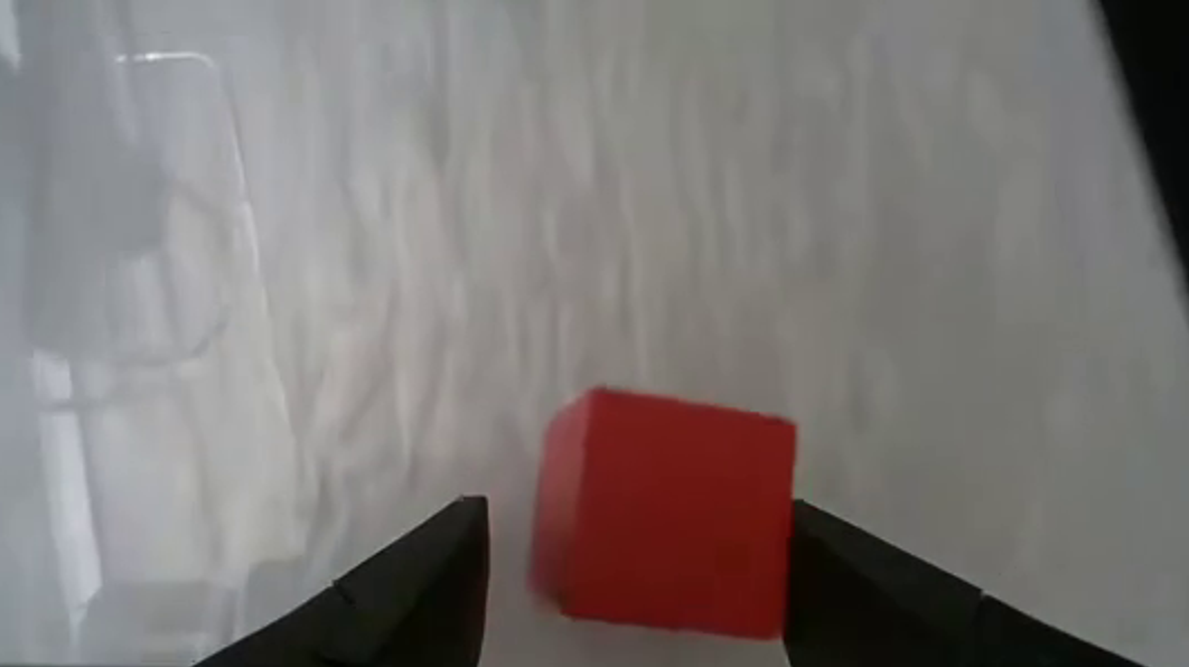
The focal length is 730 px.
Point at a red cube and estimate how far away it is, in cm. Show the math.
Location: (666, 471)
Edge pixels: (652, 626), (678, 401)
Size in pixels = √((678 - 652)² + (626 - 401)²) = 226 px
Actual size ≈ 2.8 cm
Distance from the camera = focal length × actual size / size in pixels = 730 × 2.8 / 226 = 9.0 cm
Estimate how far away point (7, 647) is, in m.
0.106
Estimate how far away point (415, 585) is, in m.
0.076
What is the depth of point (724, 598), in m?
0.091
